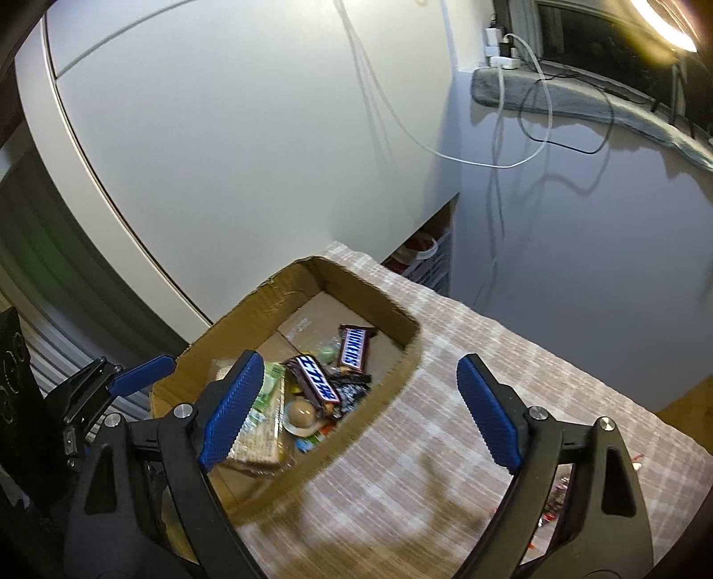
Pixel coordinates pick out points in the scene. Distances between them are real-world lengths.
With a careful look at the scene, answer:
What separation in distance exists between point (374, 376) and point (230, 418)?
198mm

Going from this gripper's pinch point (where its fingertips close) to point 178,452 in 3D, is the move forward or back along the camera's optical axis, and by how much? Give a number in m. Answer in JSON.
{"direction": "back", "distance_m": 0.079}

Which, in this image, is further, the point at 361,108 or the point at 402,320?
the point at 361,108

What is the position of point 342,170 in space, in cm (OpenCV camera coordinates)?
(-2.2, -16.5, 38.3)

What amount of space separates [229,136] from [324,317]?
23.7 centimetres

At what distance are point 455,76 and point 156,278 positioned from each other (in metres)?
0.643

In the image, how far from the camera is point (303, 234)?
38.6 cm

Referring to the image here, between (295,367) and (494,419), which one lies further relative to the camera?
(295,367)

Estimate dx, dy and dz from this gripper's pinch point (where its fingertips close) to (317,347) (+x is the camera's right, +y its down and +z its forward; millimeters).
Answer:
(-45, 35, 165)

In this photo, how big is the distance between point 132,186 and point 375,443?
0.342m

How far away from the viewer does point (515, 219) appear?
587 mm

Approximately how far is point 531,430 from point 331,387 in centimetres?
19.4

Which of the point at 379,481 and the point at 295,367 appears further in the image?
the point at 295,367

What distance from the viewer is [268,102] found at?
0.256 metres

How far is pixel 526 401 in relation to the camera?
0.675ft

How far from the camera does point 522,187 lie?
51.6 cm

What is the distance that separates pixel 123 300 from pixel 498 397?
1.606 feet

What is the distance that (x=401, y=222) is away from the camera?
1.786 feet

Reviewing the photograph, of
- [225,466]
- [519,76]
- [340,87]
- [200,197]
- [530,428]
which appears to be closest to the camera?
[530,428]

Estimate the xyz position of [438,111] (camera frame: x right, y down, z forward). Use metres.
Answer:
(0.164, -0.346, 0.464)

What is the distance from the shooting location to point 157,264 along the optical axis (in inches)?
9.78

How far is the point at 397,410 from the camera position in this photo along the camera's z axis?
23.6cm

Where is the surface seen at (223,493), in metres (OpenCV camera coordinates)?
(-0.133, 0.209, 0.186)

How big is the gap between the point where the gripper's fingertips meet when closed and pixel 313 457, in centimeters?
11.5

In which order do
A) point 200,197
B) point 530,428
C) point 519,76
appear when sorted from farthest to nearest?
point 519,76 > point 200,197 > point 530,428

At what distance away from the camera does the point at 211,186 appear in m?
0.260

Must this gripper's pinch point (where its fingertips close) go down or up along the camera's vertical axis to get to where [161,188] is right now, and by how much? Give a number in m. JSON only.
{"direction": "up", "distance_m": 0.133}
